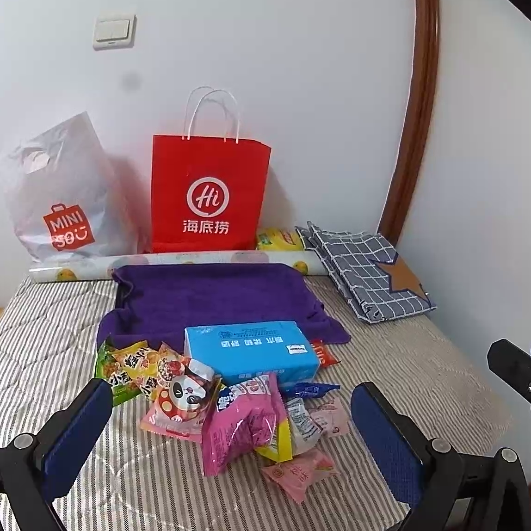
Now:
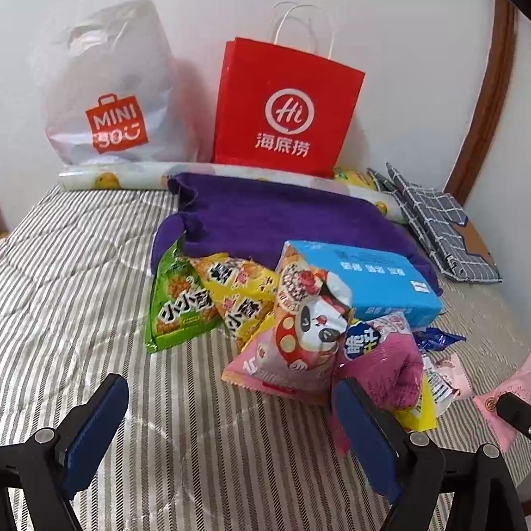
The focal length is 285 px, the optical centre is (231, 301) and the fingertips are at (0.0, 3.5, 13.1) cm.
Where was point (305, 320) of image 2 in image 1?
[177, 391]
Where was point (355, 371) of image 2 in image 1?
[219, 421]
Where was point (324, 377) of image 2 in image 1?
[201, 425]
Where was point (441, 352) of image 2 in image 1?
[322, 398]
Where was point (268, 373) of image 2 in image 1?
[162, 424]
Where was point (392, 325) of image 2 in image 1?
[245, 389]
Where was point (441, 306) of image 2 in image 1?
[318, 362]
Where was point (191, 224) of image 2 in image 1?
[125, 316]
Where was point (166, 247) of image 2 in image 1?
[100, 343]
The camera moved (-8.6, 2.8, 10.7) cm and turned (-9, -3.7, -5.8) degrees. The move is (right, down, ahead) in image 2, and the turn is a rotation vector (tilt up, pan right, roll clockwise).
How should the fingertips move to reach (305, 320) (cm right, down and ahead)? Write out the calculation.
In image 1: (177, 391)
Lens distortion: small
Without the rotation = (177, 391) rotated by (9, 3.7, 5.8) degrees = (191, 338)
Shift in x = 191 - 305 = -114 px
Pixels from centre = 191 - 231 = -40 px
Depth = (focal length × move right - pixels from centre × move ahead) / shift = (285 × (-8.6) - (-40) × 10.7) / (-114) = (-2451 - (-428)) / (-114) = -2023 / (-114) = 17.7 cm
Right of the camera = (x - centre x) × depth / focal length = (305 - 231) × 17.7 / 285 = 4.6 cm
Down from the camera = (y - centre y) × depth / focal length = (320 - 301) × 17.7 / 285 = 1.2 cm
From the fingertips = (right, down, depth) - fingertips = (4.6, 1.2, 17.7) - (0.0, 3.5, 13.1) = (4.6, -2.3, 4.6) cm
Would the fingertips close on that exact spot? no
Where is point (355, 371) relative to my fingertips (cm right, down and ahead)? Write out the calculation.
In image 1: (219, 421)
Lens distortion: too large to triangulate
Estimated depth ≈ 16.8 cm
Right of the camera ≈ 8.0 cm
Down from the camera ≈ 4.5 cm
From the fingertips = (right, down, depth) - fingertips = (8.0, 4.5, 16.8) - (0.0, 3.5, 13.1) = (8.0, 1.0, 3.7) cm
Would the fingertips close on that exact spot? no
